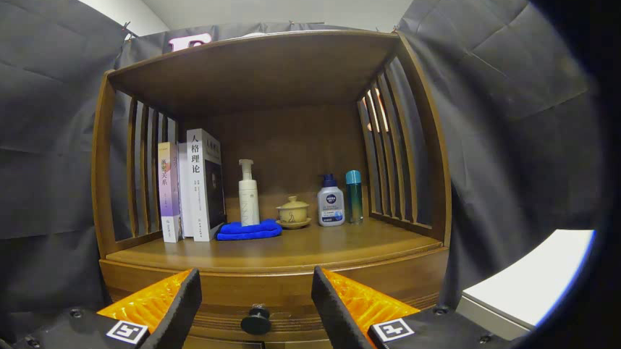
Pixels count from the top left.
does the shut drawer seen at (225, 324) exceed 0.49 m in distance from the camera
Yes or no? No
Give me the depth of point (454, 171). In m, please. 0.949 m
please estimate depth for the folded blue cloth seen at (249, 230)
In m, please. 0.443 m
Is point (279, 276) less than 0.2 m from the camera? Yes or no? No
